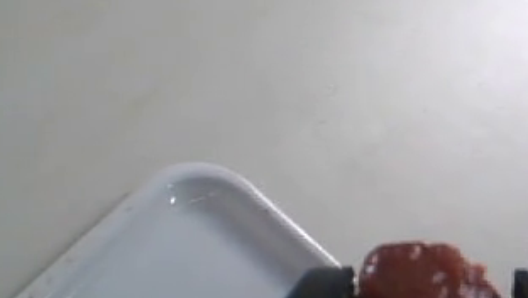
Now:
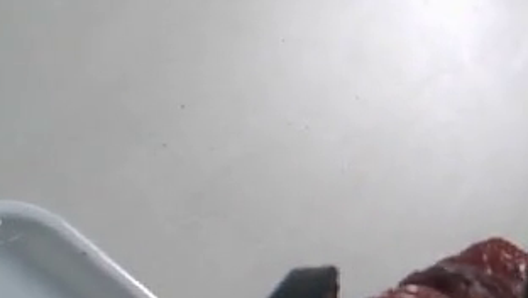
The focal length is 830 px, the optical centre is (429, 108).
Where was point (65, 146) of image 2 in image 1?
[243, 120]
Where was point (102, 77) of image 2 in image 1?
[269, 62]
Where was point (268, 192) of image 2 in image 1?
[410, 166]
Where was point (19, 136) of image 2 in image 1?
[207, 110]
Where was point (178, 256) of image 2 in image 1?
[339, 218]
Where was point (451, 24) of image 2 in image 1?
out of view
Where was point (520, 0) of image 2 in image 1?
out of view
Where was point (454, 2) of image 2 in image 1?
out of view
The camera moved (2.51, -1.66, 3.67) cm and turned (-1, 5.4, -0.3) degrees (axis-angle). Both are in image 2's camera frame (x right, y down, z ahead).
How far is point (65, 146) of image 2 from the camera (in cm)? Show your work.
Same point in image 1: (243, 120)
Lens distortion: small
Corrected for the turn = (243, 120) rotated by (1, -5.4, 0.3) degrees = (159, 104)
Parallax in x = 159 − 65 = 94 px
Pixels from centre = 159 − 429 = -270 px
Depth = (focal length × move right − pixels from centre × move ahead) ÷ parallax = (830 × 2.51 − (-270) × 3.67) ÷ 94 = (2083.3 − (-990.9)) ÷ 94 = 3074.2 ÷ 94 = 32.7 cm
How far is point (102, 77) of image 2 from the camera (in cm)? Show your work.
Same point in image 1: (269, 62)
Lens distortion: small
Corrected for the turn = (269, 62) rotated by (1, -5.4, 0.3) degrees = (186, 45)
Parallax in x = 186 − 102 = 84 px
Pixels from centre = 186 − 429 = -243 px
Depth = (focal length × move right − pixels from centre × move ahead) ÷ parallax = (830 × 2.51 − (-243) × 3.67) ÷ 84 = (2083.3 − (-891.81)) ÷ 84 = 2975.11 ÷ 84 = 35.4 cm
